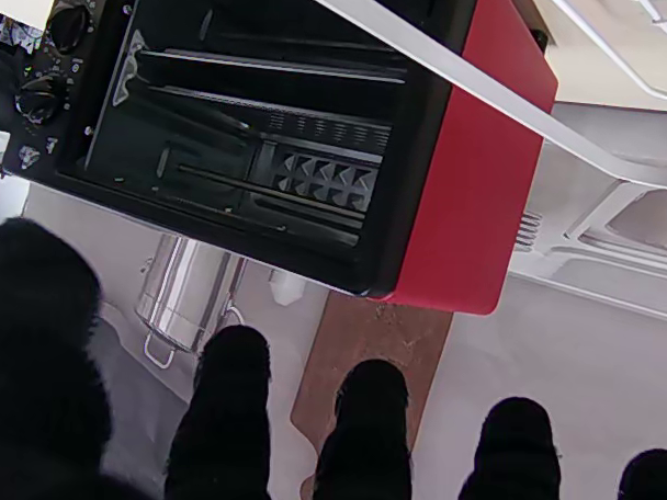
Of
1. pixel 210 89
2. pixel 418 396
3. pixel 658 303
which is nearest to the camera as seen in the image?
pixel 210 89

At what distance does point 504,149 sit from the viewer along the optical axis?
336mm

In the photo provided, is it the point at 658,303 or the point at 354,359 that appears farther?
the point at 354,359

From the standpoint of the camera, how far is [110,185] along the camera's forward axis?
0.398 metres

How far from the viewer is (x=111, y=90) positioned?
42.1cm

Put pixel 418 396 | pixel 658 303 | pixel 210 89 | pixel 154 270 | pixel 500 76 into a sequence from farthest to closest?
pixel 154 270
pixel 418 396
pixel 658 303
pixel 210 89
pixel 500 76

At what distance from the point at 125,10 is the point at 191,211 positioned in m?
0.173

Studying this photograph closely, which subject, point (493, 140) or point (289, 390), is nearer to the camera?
point (493, 140)

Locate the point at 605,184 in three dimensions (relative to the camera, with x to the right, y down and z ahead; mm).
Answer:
(230, -55, 489)

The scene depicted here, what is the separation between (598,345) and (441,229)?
0.276 metres

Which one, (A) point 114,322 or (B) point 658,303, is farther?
(A) point 114,322

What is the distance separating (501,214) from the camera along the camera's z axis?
36.2cm

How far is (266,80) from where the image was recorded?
13.42 inches

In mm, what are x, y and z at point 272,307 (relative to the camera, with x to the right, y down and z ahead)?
(-68, 64, 701)

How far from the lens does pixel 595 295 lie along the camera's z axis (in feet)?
1.619

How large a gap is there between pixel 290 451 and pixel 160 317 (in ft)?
0.947

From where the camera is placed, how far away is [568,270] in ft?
1.656

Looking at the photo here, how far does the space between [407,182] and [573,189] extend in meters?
0.297

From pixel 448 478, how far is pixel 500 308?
16.2 cm

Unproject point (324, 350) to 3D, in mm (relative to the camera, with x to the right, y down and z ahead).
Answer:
(-8, 104, 639)

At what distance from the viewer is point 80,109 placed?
413mm

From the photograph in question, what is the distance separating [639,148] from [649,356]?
0.555 ft

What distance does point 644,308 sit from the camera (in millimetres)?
473
